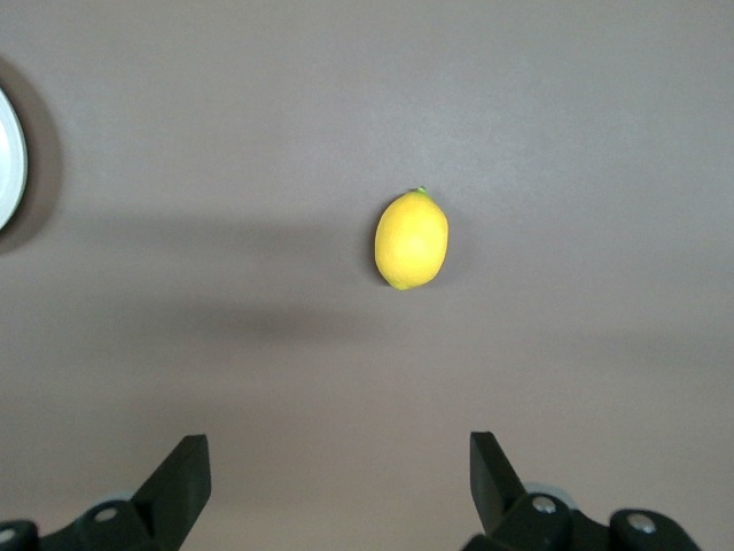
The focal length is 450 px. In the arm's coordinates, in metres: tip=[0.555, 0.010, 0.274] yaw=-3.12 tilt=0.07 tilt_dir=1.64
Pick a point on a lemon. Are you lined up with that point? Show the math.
Lemon: at (411, 238)
Spot straight below the gripper: (354, 284)
Gap right in the image ≈ 0.050 m
Gap up in the image ≈ 0.051 m
Image right, in the arm's axes = (cos(yaw), sin(yaw)) = (cos(-3.12), sin(-3.12)) = (-1.000, -0.022)
Image up, in the arm's axes = (-sin(yaw), cos(yaw)) = (0.022, -1.000)
Move = gap right × image right + gap up × image up = 0.050 × (-1.000, -0.022) + 0.051 × (0.022, -1.000) = (-0.049, -0.052) m
Goal = tip + move = (0.555, 0.010) + (-0.049, -0.052) = (0.506, -0.042) m
Length of the move = √((-0.049)² + (-0.052)²) = 0.071 m
Lined up (within 0.02 m)? 0.071 ≥ 0.02, so no
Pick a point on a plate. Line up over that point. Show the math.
Plate: at (8, 200)
Spot straight below the gripper: (354, 284)
Gap right in the image ≈ -0.309 m
Gap up in the image ≈ 0.087 m
Image right, in the arm's axes = (cos(yaw), sin(yaw)) = (cos(-3.12), sin(-3.12)) = (-1.000, -0.022)
Image up, in the arm's axes = (-sin(yaw), cos(yaw)) = (0.022, -1.000)
Move = gap right × image right + gap up × image up = -0.309 × (-1.000, -0.022) + 0.087 × (0.022, -1.000) = (0.311, -0.080) m
Goal = tip + move = (0.555, 0.010) + (0.311, -0.080) = (0.866, -0.070) m
Length of the move = √(0.311² + (-0.080)²) = 0.321 m
Lined up to begin with (within 0.02 m)? 0.321 ≥ 0.02, so no
